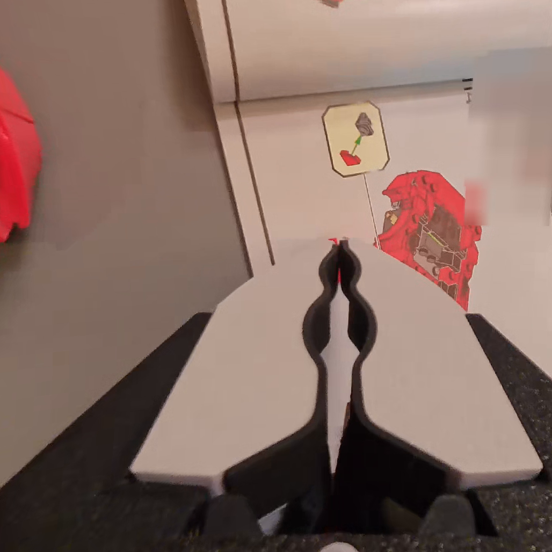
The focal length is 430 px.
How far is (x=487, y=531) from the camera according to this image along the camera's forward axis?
54 millimetres

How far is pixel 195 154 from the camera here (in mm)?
153

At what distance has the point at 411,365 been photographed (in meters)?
0.08

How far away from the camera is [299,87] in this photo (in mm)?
145

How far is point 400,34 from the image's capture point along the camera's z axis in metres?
0.14

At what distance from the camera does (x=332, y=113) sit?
0.511 feet

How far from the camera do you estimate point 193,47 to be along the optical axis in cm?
15.4

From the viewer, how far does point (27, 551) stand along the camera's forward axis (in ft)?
0.20

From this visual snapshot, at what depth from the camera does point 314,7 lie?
0.14 m
